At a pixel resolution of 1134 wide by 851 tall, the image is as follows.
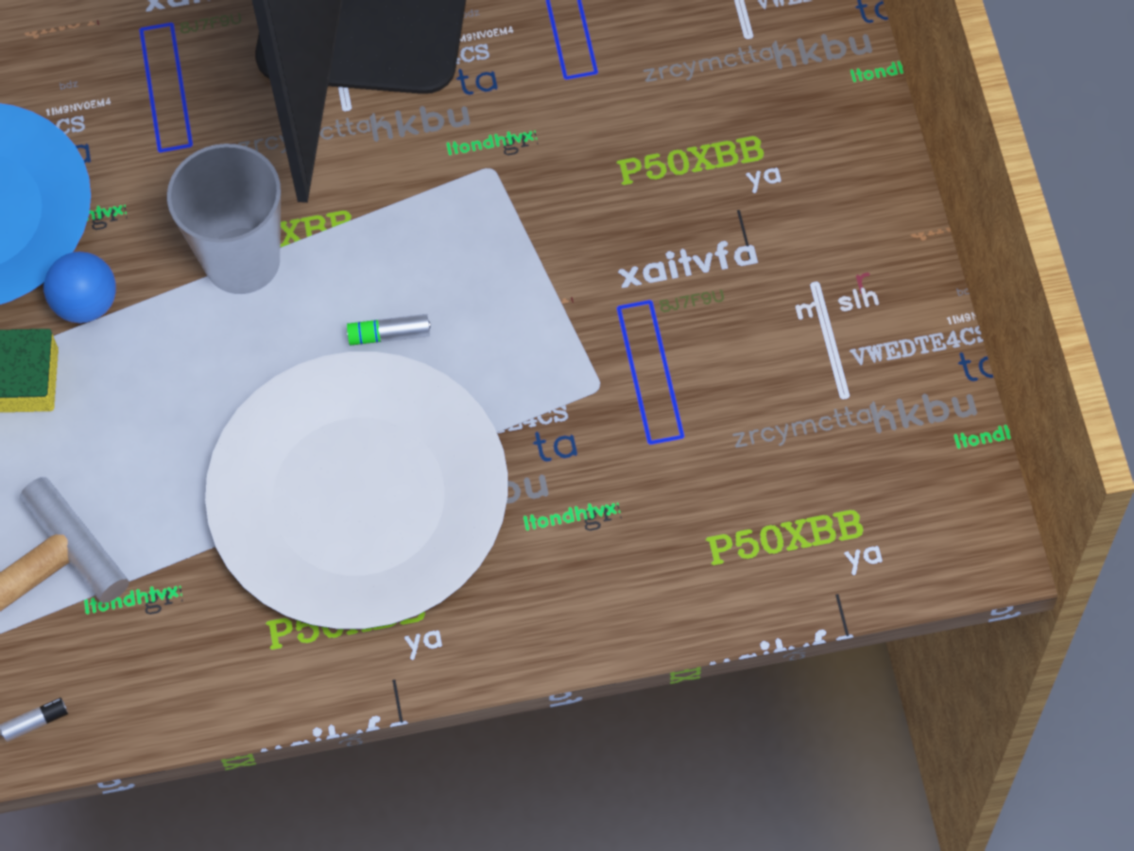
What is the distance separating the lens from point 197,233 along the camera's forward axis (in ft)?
7.122

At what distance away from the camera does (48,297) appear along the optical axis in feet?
7.041

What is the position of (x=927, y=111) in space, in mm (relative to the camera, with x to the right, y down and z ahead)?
(293, -256, 2201)

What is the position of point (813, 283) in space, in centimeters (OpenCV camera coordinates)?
(19.8, -11.5, 218.1)

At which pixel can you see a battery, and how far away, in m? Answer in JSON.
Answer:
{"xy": [388, 329], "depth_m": 2.152}

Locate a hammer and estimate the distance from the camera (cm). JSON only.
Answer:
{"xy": [60, 549], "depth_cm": 207.0}

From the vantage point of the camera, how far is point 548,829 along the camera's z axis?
281.6cm

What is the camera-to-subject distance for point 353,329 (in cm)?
215.1

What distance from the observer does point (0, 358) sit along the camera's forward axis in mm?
2130

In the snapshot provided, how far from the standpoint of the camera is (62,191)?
2.220m

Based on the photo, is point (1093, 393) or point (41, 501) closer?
point (1093, 393)

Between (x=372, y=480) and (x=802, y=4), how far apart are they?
56.3cm

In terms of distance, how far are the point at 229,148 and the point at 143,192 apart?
0.142 m

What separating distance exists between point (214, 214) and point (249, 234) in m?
0.107

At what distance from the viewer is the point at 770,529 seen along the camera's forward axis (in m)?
2.091

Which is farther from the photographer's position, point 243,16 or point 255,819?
point 255,819

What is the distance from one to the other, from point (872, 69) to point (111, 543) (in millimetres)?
742

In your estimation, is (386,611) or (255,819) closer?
(386,611)

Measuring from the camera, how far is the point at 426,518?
209.6cm
